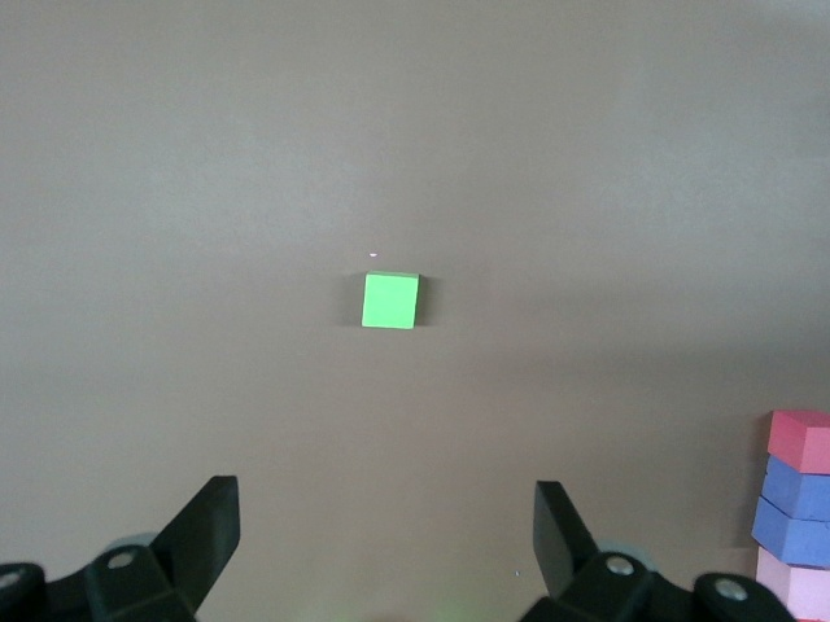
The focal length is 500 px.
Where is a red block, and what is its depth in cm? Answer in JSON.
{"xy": [803, 442], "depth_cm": 60.1}
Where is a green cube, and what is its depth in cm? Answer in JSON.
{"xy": [388, 298], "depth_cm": 57.9}
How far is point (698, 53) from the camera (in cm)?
58.5
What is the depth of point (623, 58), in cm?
58.7
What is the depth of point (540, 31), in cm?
58.3
